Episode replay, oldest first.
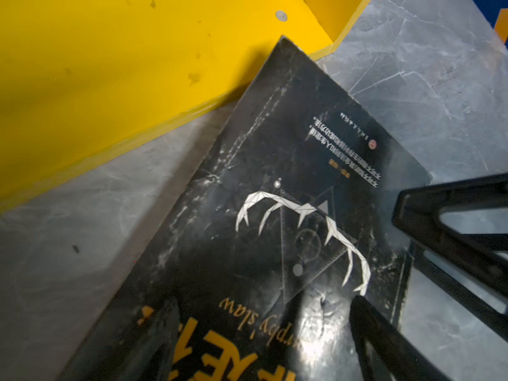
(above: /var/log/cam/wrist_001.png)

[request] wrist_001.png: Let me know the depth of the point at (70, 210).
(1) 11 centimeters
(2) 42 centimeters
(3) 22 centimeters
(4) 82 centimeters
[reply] (1)
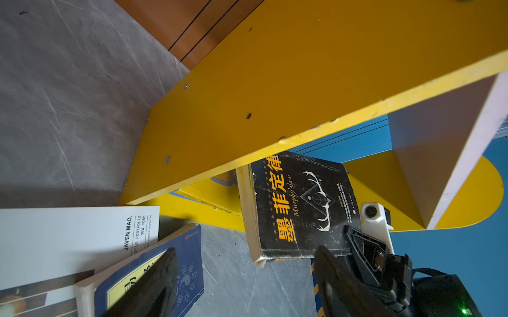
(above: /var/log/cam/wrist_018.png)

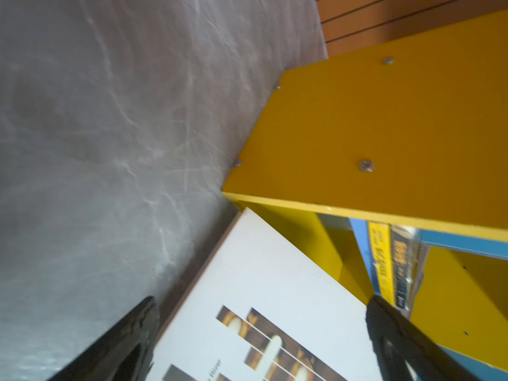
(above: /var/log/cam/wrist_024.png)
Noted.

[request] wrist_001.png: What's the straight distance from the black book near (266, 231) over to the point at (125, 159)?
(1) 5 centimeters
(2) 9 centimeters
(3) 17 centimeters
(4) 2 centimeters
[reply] (2)
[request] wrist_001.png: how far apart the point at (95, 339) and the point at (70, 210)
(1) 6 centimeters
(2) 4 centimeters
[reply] (1)
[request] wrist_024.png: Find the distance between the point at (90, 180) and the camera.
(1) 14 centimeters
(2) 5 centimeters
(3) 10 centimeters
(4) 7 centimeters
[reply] (1)
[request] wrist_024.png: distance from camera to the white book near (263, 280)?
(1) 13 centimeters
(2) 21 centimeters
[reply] (2)
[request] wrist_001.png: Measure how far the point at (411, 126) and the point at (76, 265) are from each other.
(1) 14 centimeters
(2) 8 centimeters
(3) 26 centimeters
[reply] (3)
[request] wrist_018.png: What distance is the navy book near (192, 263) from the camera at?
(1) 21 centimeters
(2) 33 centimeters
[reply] (2)
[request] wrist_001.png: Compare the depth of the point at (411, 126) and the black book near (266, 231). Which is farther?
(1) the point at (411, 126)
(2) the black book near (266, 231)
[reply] (1)
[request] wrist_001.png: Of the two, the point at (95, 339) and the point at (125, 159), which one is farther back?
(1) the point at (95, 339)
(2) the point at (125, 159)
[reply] (2)
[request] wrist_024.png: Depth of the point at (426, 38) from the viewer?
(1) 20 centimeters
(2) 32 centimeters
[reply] (1)
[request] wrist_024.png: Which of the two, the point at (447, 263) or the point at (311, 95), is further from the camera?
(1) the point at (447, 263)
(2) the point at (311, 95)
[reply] (1)
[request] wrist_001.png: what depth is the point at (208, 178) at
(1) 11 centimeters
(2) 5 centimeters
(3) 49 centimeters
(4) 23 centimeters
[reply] (1)
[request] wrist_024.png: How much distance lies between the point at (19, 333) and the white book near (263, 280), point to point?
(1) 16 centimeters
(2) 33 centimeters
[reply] (1)
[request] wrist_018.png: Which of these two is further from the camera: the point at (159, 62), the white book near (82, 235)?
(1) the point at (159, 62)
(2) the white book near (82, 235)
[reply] (1)
